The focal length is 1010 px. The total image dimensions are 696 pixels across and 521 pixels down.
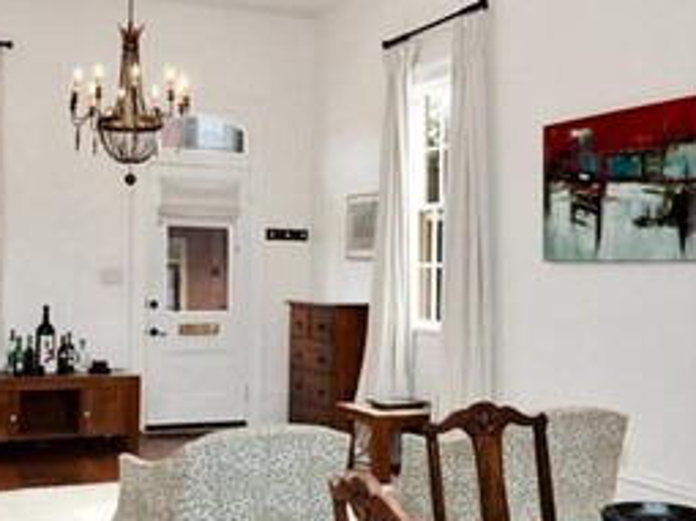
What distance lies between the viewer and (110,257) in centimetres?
794

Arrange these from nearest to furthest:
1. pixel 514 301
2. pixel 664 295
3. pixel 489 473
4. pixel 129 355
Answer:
1. pixel 489 473
2. pixel 664 295
3. pixel 514 301
4. pixel 129 355

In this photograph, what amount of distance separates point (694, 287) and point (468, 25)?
2.40 meters

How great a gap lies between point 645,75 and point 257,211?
409cm

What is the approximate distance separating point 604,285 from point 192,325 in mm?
3978

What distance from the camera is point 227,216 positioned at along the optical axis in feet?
27.7

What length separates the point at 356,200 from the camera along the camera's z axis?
795 centimetres

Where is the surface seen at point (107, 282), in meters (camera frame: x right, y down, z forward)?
(-1.90, 0.17, 7.93)

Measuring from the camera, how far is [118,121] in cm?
592

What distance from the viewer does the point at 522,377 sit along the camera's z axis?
235 inches

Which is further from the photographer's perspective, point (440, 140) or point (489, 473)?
point (440, 140)

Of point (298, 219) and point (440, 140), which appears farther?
point (298, 219)

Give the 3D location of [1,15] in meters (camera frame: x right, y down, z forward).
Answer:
(-2.63, -1.87, 7.59)

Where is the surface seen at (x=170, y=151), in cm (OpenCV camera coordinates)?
(-145, -89, 819)

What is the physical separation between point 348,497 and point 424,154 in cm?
541

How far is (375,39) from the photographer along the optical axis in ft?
25.4

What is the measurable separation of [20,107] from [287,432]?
17.0 ft

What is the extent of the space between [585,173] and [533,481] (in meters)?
2.09

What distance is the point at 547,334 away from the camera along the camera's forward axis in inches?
227

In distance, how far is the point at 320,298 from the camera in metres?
8.53

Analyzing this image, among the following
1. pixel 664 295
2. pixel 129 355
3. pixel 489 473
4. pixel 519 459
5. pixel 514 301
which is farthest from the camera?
pixel 129 355

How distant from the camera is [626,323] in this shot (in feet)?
17.1

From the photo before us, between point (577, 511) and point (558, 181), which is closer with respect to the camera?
point (577, 511)
